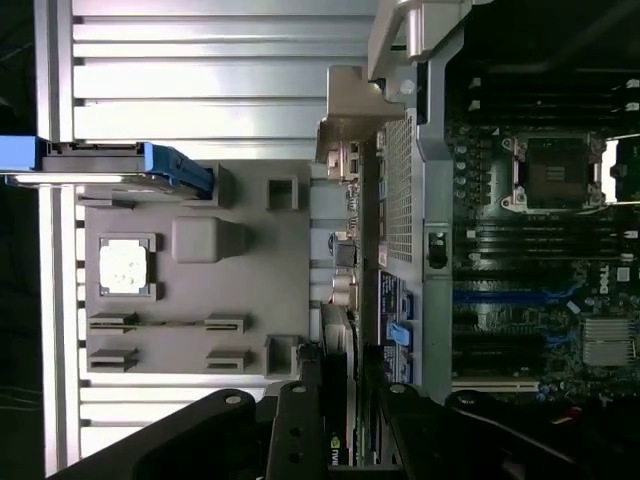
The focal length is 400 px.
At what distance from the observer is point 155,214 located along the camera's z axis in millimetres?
380

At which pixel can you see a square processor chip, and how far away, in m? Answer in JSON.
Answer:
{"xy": [125, 269], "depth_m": 0.366}

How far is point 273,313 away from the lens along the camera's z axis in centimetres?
38.4

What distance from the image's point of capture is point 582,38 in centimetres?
30.2

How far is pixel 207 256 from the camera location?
0.241 m

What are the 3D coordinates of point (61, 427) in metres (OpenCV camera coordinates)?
(-0.261, 0.185, 0.395)

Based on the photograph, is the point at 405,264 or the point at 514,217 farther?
the point at 514,217

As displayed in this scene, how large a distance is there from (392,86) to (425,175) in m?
0.132

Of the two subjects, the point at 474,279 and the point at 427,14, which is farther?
the point at 474,279

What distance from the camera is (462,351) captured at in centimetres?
37.1

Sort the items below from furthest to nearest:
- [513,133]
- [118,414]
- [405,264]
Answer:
[118,414]
[513,133]
[405,264]

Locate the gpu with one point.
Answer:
(338, 445)

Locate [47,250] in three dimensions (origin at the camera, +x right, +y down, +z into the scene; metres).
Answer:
(-0.270, 0.006, 0.388)

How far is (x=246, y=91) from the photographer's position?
1.258ft

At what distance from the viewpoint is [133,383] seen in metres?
0.391

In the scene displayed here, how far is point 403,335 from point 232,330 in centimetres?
17.5

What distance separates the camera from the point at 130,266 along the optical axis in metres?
0.366

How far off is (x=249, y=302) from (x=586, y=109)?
36.7cm

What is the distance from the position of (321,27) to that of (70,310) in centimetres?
37.4
